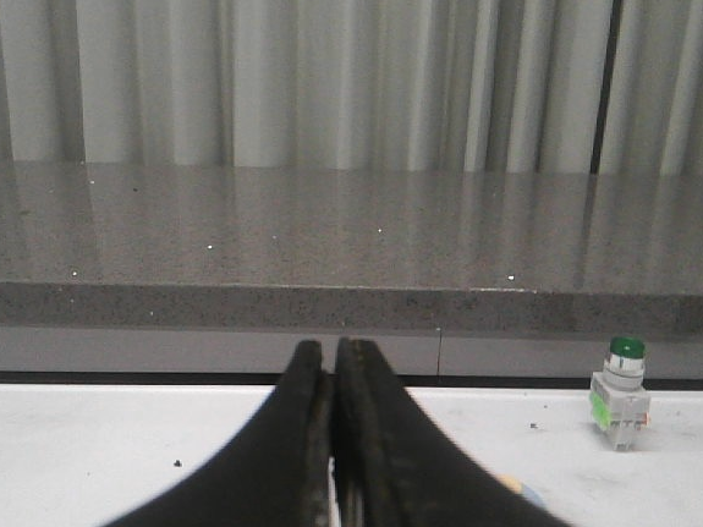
Estimate how far from the lens pixel [444, 147] is. Tell me briefly.
Estimated at 45.1 inches.
Camera distance of pixel [262, 413]? Tell me briefly.
3.6 inches from the camera.
I want the one farther from the camera, pixel [501, 54] or pixel [279, 514]. Answer in a sentence.
The more distant is pixel [501, 54].
